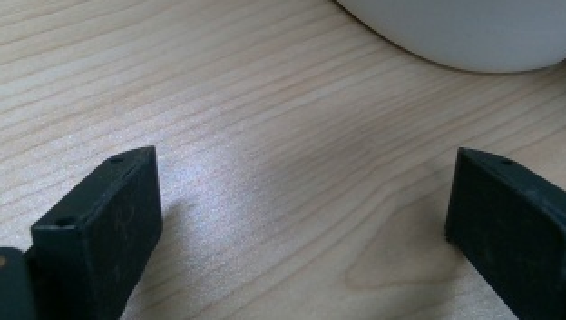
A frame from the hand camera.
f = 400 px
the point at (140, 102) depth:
12.1 cm
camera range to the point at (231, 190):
11.0 cm
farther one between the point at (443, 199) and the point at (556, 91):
the point at (556, 91)
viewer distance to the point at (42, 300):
6.1 cm
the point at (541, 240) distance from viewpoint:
6.6 cm
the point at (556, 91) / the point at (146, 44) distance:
13.9 cm
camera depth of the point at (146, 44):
13.2 cm
